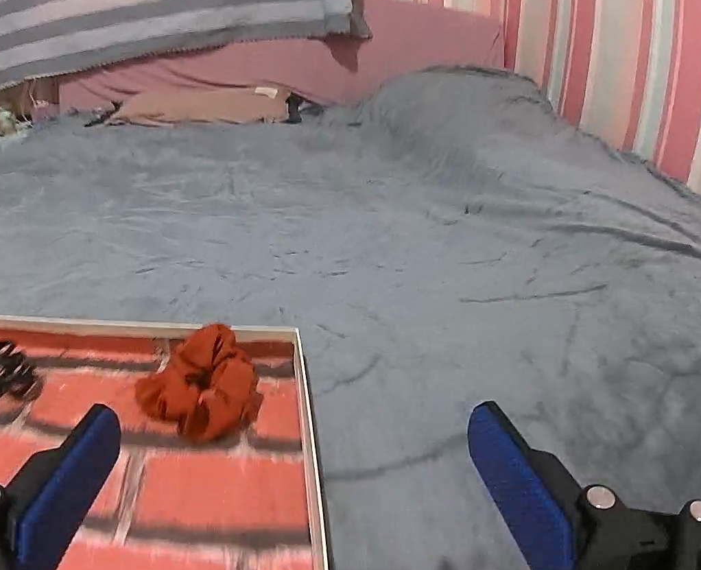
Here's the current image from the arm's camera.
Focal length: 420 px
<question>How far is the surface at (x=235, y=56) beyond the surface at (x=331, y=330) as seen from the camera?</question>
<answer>approx. 42.5 inches</answer>
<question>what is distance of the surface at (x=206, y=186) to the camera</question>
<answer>approx. 29.5 inches</answer>
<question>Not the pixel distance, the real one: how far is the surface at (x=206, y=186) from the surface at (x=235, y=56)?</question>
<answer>approx. 42.3 inches</answer>
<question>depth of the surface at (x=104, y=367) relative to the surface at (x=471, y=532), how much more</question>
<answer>approx. 3.5 inches</answer>
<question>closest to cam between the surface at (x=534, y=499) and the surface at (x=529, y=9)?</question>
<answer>the surface at (x=534, y=499)</answer>
